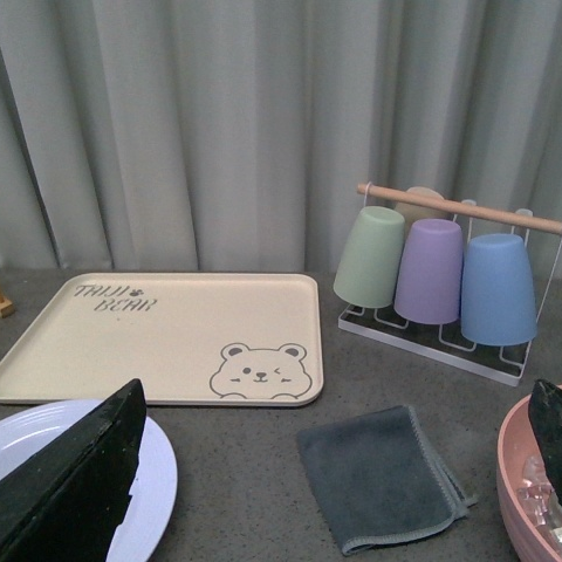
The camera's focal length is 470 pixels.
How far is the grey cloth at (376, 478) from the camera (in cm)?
44.1
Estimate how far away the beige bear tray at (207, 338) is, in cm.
61.0
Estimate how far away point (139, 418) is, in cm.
9.4
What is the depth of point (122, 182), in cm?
69.2
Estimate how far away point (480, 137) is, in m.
0.68
